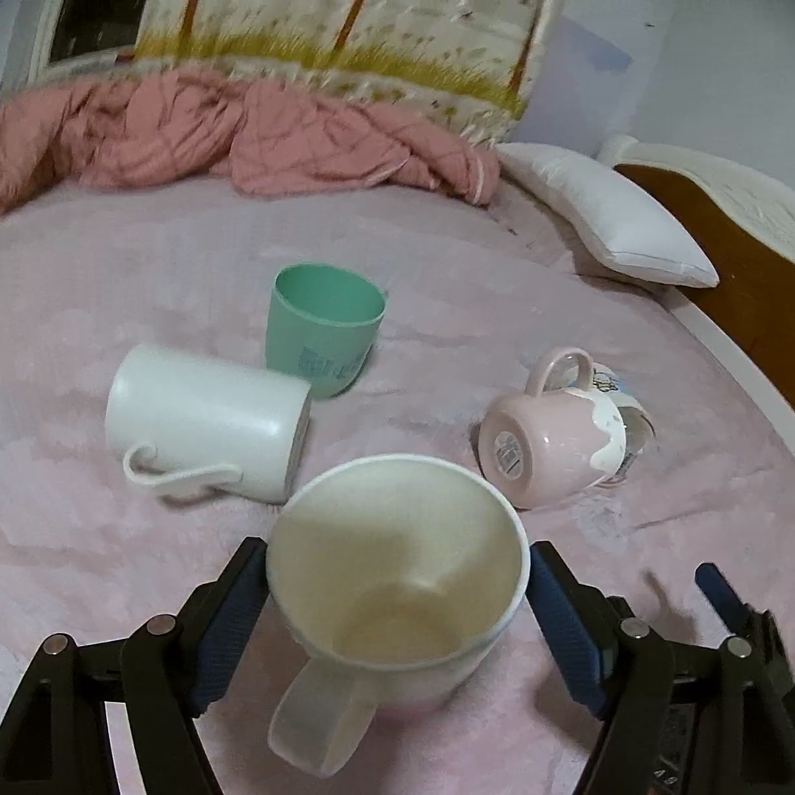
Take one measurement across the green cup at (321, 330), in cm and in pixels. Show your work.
Actual size ≈ 8.1 cm
Endpoints: (268, 314), (370, 346)
Apparent size = √((370 - 268)² + (346 - 314)²) = 107 px
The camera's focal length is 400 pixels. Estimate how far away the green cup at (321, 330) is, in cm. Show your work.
Depth = focal length × actual size / apparent size = 400 × 8.1 / 107 = 30.3 cm
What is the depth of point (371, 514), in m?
0.143
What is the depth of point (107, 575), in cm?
17.5
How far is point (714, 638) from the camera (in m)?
0.235
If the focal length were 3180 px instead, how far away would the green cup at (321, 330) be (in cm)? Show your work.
Depth = focal length × actual size / apparent size = 3180 × 8.1 / 107 = 240.7 cm
